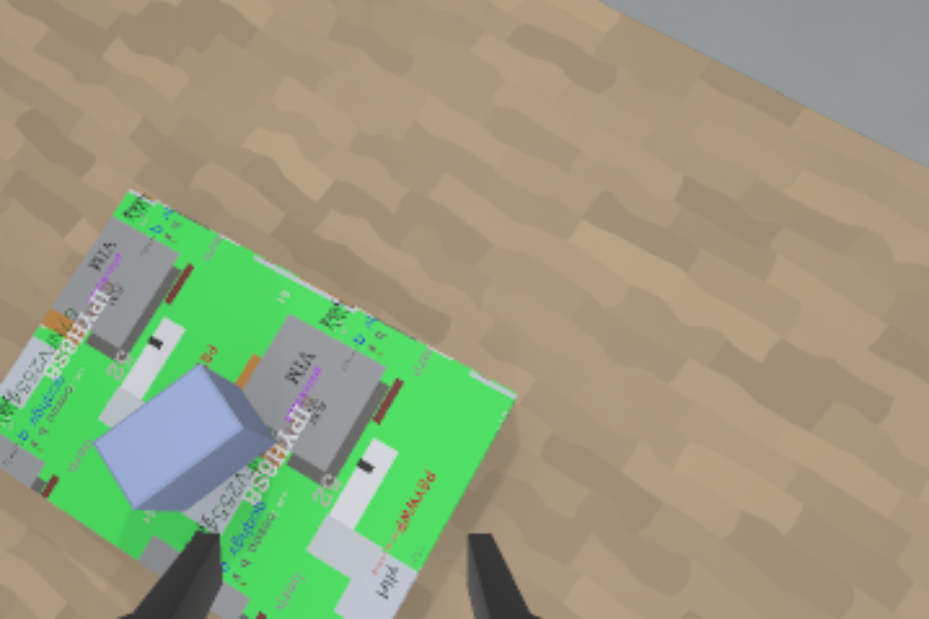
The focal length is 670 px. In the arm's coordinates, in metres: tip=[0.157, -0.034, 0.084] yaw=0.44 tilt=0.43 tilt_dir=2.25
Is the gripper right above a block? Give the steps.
Block: at (185, 441)
Going straight down, the gripper lands at: (404, 541)
Error right in the picture ≈ -0.080 m
Error up in the picture ≈ 0.039 m
Picture right, in the arm's axes = (cos(yaw), sin(yaw)) = (cos(0.44), sin(0.44)) = (0.905, 0.426)
Picture up, in the arm's axes = (-sin(yaw), cos(yaw)) = (-0.426, 0.905)
Move = error right × picture right + error up × picture up = -0.080 × (0.905, 0.426) + 0.039 × (-0.426, 0.905) = (-0.089, 0.001) m
Target = tip + move = (0.157, -0.034) + (-0.089, 0.001) = (0.068, -0.033) m
Length of the move = √((-0.089)² + 0.001²) = 0.089 m
Lined up (within 0.02 m)? 0.089 ≥ 0.02, so no
